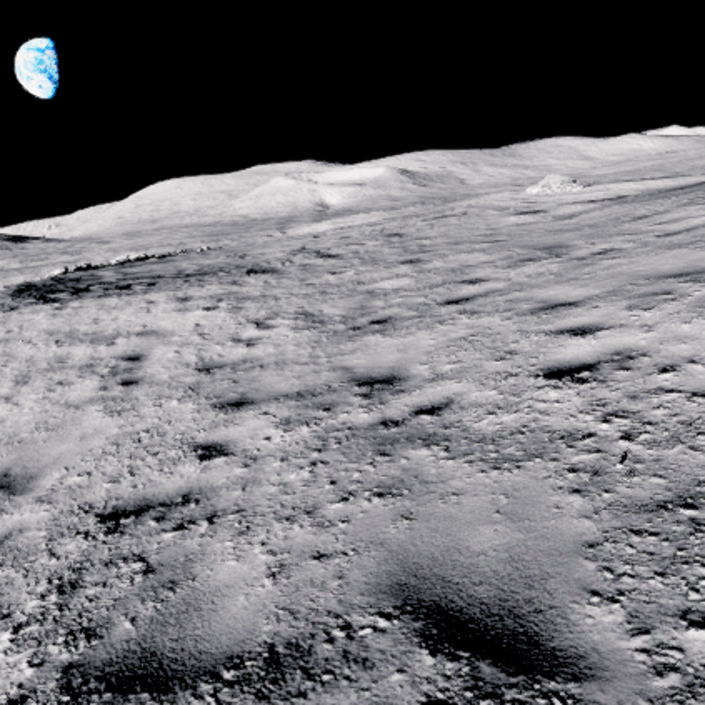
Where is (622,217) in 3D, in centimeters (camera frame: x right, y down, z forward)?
(621, -310, 1142)

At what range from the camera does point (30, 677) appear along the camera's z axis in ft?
10.3

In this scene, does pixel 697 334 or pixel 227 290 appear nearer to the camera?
pixel 697 334

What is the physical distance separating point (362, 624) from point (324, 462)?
2086 millimetres

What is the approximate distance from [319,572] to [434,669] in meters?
1.06

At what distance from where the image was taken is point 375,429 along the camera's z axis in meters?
5.12

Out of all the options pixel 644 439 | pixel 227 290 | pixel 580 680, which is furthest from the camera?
pixel 227 290

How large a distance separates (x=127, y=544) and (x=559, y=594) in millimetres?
3252

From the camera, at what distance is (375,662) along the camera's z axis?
2420mm

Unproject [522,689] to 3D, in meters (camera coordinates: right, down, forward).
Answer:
(0.66, 1.29, 2.06)

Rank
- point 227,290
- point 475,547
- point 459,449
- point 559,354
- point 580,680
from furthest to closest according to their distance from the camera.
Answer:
point 227,290 > point 559,354 > point 459,449 > point 475,547 > point 580,680

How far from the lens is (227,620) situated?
3.05 meters

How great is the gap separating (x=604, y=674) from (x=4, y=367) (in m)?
12.4

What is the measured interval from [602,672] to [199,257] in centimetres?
2925

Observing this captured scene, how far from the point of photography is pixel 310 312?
10.7m

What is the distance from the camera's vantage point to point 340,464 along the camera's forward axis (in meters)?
4.57

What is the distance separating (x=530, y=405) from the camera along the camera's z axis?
4.54 meters

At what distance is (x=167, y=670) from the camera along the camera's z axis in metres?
2.83

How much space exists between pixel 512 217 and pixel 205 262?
15039mm

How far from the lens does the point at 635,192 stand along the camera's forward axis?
62.1 feet

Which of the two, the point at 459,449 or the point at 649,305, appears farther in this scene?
the point at 649,305

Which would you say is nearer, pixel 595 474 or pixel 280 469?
pixel 595 474

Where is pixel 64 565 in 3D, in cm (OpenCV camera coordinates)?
(-209, 156, 432)
